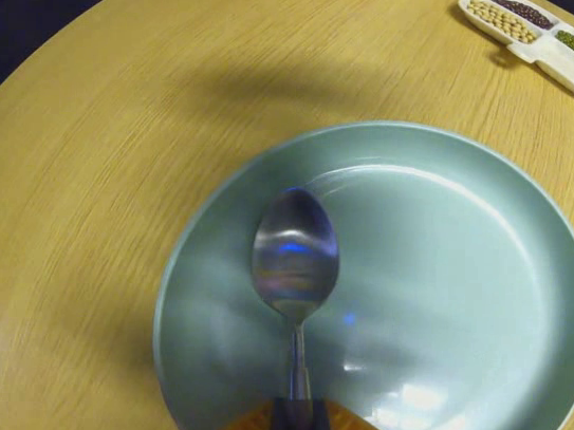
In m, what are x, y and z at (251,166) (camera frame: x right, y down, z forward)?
(-0.016, -0.025, 0.150)

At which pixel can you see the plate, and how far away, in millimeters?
(465, 300), 147 millimeters

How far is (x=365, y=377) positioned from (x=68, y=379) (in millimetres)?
172

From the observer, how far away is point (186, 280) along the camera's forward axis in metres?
0.140

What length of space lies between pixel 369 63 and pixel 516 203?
0.475 feet

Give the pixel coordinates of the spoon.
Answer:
[295,253]

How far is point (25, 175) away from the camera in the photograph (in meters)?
0.212

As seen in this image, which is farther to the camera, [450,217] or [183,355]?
[450,217]

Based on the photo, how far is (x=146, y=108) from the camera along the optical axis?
0.218 meters

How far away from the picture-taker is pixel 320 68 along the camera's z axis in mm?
219

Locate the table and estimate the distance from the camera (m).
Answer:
(63, 226), 0.190 m

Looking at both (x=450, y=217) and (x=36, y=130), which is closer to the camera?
(x=450, y=217)

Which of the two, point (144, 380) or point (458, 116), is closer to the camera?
point (144, 380)

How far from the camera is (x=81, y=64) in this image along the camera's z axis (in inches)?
10.09

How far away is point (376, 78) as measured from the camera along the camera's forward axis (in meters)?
0.212

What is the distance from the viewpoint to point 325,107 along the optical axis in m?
0.203

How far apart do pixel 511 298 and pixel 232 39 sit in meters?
0.276

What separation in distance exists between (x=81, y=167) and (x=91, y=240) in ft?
0.208

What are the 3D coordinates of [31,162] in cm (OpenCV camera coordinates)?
(-20.0, -5.8, 21.6)

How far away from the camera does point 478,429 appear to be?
117mm
